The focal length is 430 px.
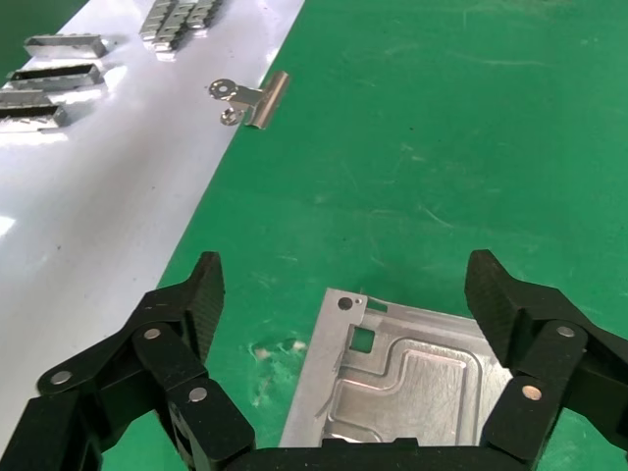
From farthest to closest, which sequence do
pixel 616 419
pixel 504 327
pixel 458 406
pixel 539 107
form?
pixel 539 107 > pixel 458 406 > pixel 504 327 > pixel 616 419

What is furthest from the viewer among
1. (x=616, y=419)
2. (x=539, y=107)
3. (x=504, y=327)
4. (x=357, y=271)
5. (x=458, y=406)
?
(x=539, y=107)

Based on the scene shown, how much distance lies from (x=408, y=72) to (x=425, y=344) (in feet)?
0.84

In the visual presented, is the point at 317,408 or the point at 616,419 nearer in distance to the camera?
the point at 616,419

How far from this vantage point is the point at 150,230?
13.07 inches

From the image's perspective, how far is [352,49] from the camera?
42.0 centimetres

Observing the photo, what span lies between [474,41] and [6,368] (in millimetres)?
466

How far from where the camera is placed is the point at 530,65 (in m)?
0.38

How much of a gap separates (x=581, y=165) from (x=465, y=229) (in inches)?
4.24

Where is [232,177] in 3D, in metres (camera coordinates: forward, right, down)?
(0.342, -0.065, -0.047)

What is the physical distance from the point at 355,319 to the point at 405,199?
0.10m

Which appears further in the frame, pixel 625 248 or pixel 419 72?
pixel 419 72

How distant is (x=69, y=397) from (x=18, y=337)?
251 mm

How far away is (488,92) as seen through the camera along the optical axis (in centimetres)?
36.8

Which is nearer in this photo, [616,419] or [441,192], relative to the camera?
[616,419]

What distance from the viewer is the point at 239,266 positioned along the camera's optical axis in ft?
0.97

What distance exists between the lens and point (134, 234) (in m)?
0.33

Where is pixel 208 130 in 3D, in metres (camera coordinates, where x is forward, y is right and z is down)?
(0.391, -0.096, -0.096)

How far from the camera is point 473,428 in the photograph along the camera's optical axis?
0.22 meters

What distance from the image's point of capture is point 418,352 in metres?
0.25

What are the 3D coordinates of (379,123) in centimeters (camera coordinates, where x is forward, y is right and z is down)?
(35.9, 5.5, -9.4)

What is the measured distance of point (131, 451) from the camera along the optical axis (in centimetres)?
23.4

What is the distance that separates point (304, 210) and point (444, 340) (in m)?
0.13
